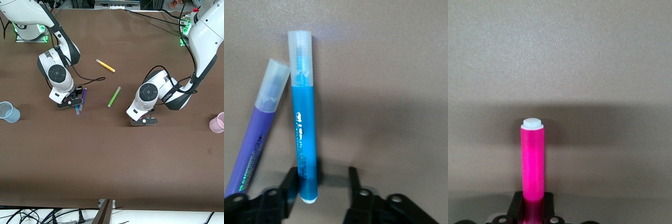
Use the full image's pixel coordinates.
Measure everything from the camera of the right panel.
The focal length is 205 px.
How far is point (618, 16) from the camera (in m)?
0.115
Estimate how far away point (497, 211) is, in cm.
15.8
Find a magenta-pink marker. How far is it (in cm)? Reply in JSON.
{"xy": [533, 163], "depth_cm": 13.2}
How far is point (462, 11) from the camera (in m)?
0.117
